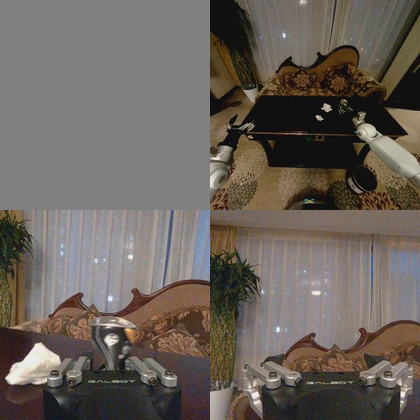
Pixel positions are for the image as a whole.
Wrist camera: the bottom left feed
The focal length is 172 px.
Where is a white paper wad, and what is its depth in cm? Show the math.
Position in the image: (33, 364)
Edges: (20, 385), (48, 349)
Size in the image = √((48 - 20)² + (385 - 349)²) = 46 px
True size ≈ 6.9 cm
Distance from the camera = focal length · true size / size in the image = 172 · 6.9 / 46 = 25.8 cm
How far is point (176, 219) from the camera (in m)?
2.018
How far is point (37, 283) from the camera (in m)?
2.582
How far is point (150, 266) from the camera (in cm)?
213.0
